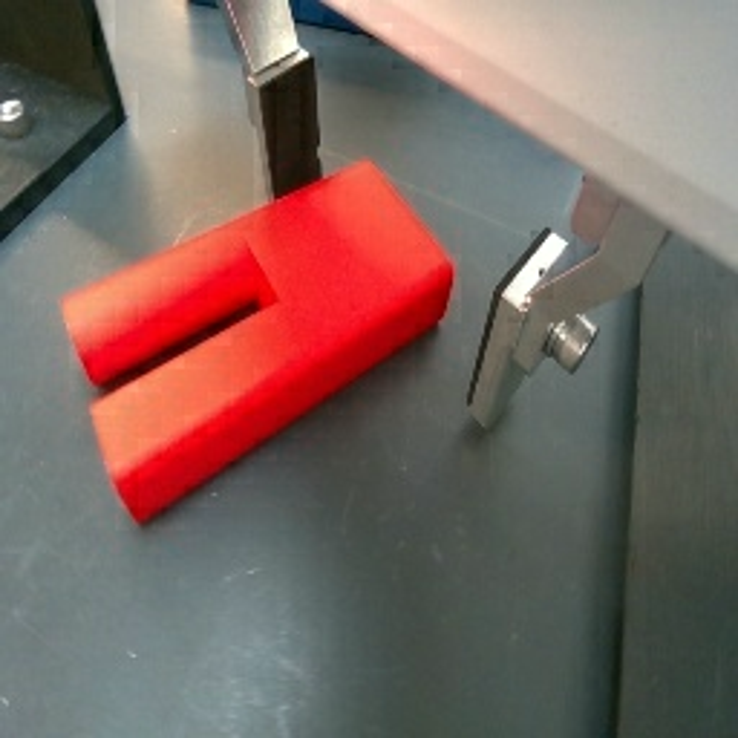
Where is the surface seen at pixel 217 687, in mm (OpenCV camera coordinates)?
(-31, 52, 98)

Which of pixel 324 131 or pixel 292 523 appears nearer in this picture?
pixel 292 523

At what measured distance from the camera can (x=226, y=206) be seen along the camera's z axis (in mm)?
169

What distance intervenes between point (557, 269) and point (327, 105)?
134 millimetres

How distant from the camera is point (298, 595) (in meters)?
0.11

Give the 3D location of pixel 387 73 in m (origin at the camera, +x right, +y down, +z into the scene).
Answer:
(0.013, -0.110, 0.222)

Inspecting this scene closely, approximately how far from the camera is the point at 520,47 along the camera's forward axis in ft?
0.21

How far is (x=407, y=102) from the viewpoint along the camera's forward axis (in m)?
0.21

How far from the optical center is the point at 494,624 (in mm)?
108

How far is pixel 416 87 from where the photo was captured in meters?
0.22

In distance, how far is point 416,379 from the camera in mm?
139

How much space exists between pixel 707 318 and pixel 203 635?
152 millimetres

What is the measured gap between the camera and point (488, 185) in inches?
7.36

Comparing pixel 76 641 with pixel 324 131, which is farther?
pixel 324 131

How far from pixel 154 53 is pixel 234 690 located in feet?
0.71

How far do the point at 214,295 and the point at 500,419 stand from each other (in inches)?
3.48

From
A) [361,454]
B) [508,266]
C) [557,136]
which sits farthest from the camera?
[508,266]

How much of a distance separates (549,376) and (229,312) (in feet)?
0.33

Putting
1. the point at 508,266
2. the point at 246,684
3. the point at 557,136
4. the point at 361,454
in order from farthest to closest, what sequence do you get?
the point at 508,266, the point at 361,454, the point at 246,684, the point at 557,136

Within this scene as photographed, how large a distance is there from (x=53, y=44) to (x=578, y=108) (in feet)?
0.64

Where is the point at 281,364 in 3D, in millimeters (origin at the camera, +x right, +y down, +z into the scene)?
(-20, -1, 115)

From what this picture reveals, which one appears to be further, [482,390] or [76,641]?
[482,390]

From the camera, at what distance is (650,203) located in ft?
0.20
